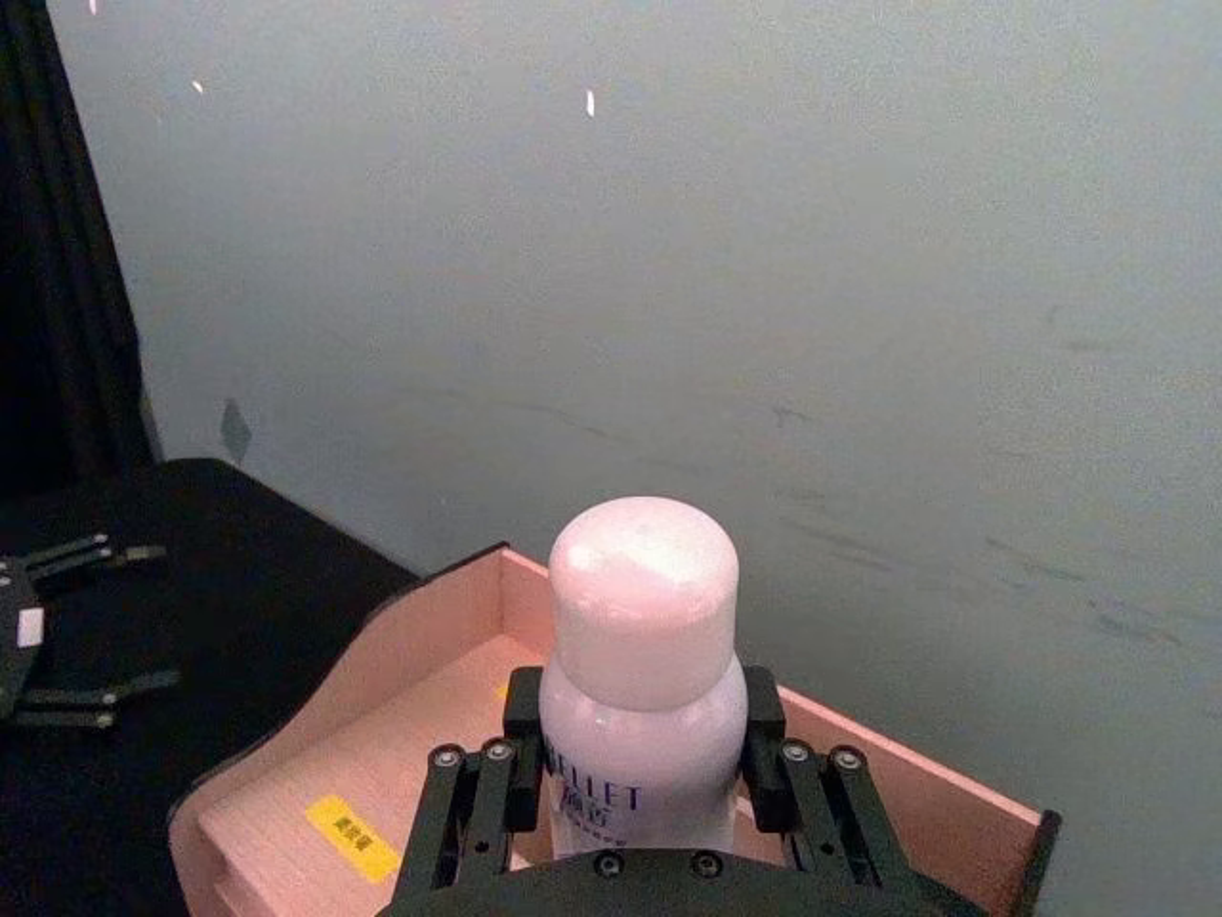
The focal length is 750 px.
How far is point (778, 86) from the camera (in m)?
0.330
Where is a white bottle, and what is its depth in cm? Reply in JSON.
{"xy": [642, 698], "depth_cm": 12.9}
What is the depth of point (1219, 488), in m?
0.275
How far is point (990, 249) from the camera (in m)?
0.298
